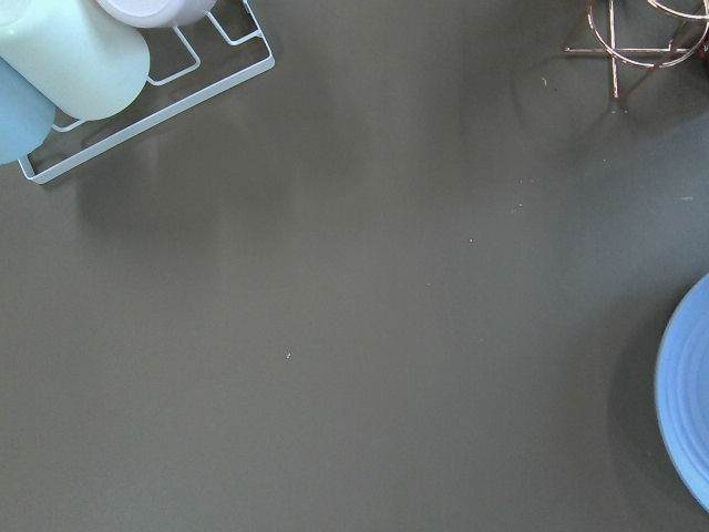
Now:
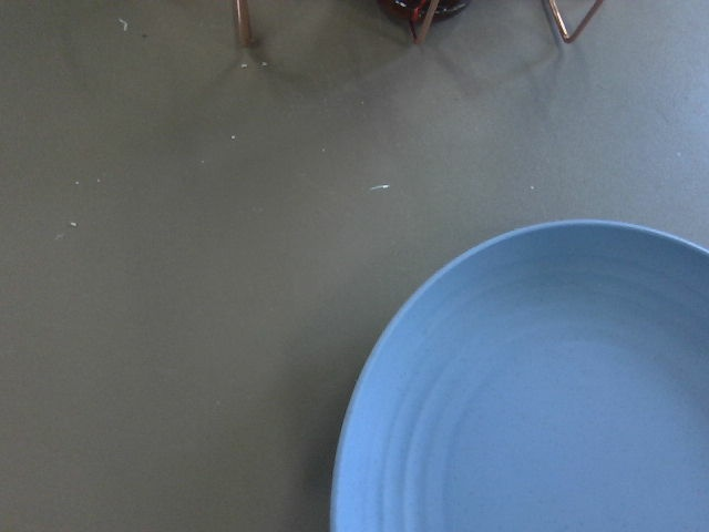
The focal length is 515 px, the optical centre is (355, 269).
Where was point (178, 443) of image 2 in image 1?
[568, 321]
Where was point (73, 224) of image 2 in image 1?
[520, 205]
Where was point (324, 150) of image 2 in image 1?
[656, 171]
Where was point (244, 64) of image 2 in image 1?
[613, 111]
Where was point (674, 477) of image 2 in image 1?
out of view
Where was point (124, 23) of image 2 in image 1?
[544, 80]
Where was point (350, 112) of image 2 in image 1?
[675, 147]
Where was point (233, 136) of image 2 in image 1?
[603, 159]
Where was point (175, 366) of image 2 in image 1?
[568, 284]
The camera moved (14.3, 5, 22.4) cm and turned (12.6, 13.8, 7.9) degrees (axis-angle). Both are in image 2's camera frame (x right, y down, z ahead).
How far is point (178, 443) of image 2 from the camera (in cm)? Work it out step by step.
Match in image 1: (568, 321)
Lens distortion: small
Without the rotation = (568, 321) rotated by (-12.6, -13.8, -7.9) degrees = (452, 411)
Parallax in x = 452 - 178 = 274 px
Pixels from centre = 452 - 355 = 97 px
Depth = (focal length × move right - pixels from centre × move ahead) / parallax = (515 × 14.3 - 97 × 22.4) / 274 = (7364.5 - 2172.8) / 274 = 5191.7 / 274 = 18.9 cm
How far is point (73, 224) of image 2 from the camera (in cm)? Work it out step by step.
Match in image 1: (520, 205)
Lens distortion: small
Without the rotation = (520, 205) rotated by (-12.6, -13.8, -7.9) degrees = (388, 307)
Parallax in x = 388 - 73 = 315 px
Pixels from centre = 388 - 355 = 33 px
Depth = (focal length × move right - pixels from centre × move ahead) / parallax = (515 × 14.3 - 33 × 22.4) / 315 = (7364.5 - 739.2) / 315 = 6625.3 / 315 = 21.0 cm
